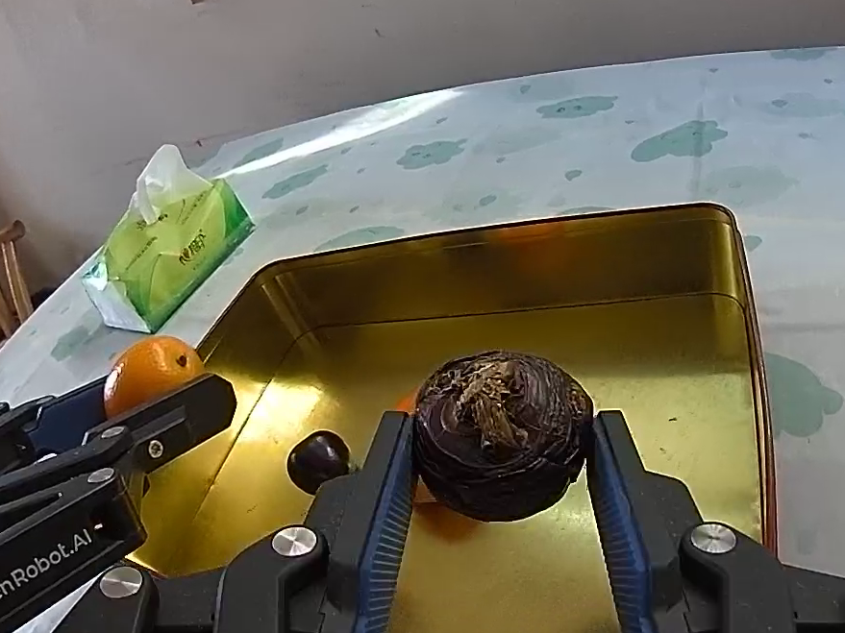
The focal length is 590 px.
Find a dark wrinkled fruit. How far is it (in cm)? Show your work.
Position in the image: (502, 424)
Opposite edges: (415, 435), (589, 435)
Apparent span = 589 - 415 = 174 px
Physical span ~ 3.3 cm
Distance from the camera = focal length * physical span / apparent span = 590 * 3.3 / 174 = 11.2 cm
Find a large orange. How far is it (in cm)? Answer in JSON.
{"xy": [160, 363], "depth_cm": 16.4}
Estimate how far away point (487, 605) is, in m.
0.169
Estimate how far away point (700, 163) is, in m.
0.343
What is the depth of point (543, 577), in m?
0.172
